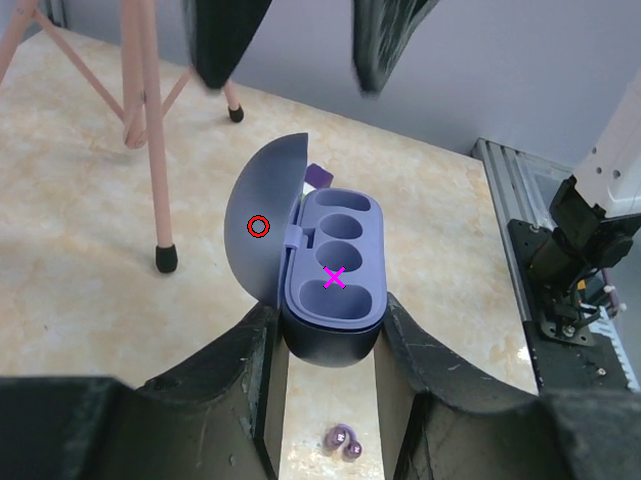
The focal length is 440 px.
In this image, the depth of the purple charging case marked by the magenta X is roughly 4.6 inches.
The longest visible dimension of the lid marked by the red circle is 1.8 inches.
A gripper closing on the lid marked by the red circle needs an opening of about 0.7 inches.
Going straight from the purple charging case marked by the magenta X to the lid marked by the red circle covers 1.0 inches.
